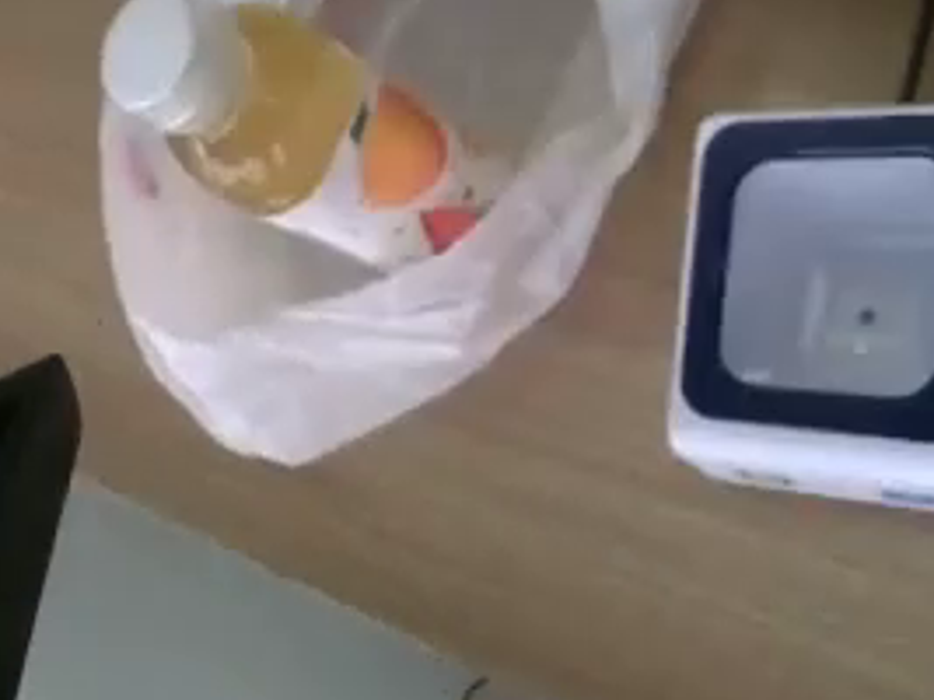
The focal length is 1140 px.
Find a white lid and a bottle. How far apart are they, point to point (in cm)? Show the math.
White lid: at (173, 50), depth: about 32.5 cm
Bottle: at (306, 138), depth: about 35.4 cm
Gap across the image: about 3.9 cm
Depth gap = 35.4 - 32.5 = 2.9 cm
Total distance = sqrt(gap across the image^2 + depth gap^2) = sqrt(3.9^2 + 2.9^2) = 4.9 cm
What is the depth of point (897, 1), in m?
0.388
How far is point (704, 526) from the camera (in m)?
0.398
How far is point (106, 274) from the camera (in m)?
0.589
